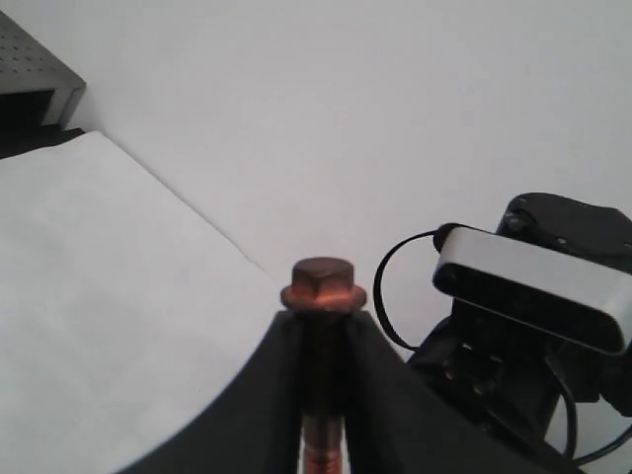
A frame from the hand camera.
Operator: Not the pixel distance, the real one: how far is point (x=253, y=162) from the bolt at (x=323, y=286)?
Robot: Estimated: 59.9 cm.
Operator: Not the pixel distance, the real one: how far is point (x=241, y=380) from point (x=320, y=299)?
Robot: Estimated: 2.7 cm.
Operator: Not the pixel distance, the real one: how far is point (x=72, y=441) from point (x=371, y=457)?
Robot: Estimated: 42.5 cm.
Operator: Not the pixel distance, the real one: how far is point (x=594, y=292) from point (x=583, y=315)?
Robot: Estimated: 0.8 cm.
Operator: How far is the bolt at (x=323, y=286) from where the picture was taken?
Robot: Depth: 10.5 cm.
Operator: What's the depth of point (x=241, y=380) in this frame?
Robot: About 8.4 cm.
